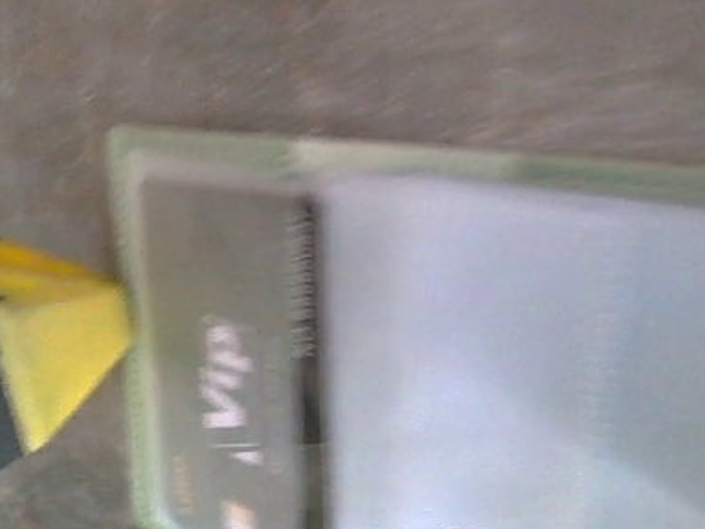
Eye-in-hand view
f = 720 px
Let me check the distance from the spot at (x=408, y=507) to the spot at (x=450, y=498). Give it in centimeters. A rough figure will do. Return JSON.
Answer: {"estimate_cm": 1}
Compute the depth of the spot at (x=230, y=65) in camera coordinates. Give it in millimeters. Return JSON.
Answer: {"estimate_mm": 147}
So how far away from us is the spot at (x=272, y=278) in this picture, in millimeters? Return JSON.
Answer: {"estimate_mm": 148}
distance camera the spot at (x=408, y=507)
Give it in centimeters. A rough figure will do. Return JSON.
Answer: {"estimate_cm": 13}
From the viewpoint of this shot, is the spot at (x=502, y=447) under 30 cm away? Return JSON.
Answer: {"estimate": true}
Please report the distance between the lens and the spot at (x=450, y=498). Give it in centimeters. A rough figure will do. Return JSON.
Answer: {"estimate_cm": 12}
